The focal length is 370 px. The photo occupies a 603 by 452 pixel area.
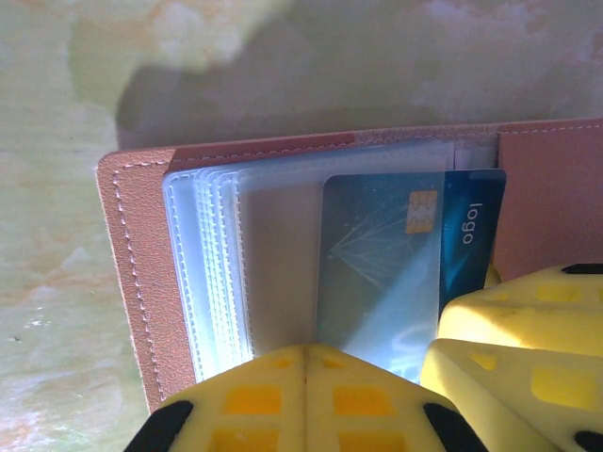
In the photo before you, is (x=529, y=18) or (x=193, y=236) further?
(x=529, y=18)

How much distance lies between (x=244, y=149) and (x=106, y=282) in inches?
1.75

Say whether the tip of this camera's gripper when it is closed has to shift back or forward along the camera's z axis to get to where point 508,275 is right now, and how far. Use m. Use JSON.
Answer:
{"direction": "forward", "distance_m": 0.020}

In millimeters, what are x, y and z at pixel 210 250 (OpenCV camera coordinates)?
(-20, 5, 80)

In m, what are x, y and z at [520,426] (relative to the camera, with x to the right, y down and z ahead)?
(0.037, 0.034, 0.062)

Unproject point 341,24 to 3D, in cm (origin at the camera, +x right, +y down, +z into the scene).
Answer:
(0.9, -4.7, 8.7)

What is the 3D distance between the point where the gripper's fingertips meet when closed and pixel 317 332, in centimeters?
0.5

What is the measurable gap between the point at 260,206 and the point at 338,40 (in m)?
0.045

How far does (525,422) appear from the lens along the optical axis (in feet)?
0.200

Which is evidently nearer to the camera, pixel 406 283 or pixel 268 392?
pixel 268 392

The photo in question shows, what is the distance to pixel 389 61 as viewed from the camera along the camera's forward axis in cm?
9.4

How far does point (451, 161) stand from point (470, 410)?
2.32 inches

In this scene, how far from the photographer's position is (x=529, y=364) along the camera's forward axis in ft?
0.239

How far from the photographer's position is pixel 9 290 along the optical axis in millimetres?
79

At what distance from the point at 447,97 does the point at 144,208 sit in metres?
0.084

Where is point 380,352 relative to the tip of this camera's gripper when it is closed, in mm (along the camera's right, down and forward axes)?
(21, 5, 6)

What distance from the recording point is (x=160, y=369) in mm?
90

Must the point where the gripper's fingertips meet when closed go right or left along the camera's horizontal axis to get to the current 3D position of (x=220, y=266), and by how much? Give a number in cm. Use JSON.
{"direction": "left", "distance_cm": 1.9}

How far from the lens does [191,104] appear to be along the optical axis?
0.265ft

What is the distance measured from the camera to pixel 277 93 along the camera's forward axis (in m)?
0.086

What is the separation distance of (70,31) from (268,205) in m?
0.050

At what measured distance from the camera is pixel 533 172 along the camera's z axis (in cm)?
11.2

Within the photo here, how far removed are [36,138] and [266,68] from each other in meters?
0.050

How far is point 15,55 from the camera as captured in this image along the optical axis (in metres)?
0.068

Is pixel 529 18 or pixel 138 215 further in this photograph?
pixel 529 18
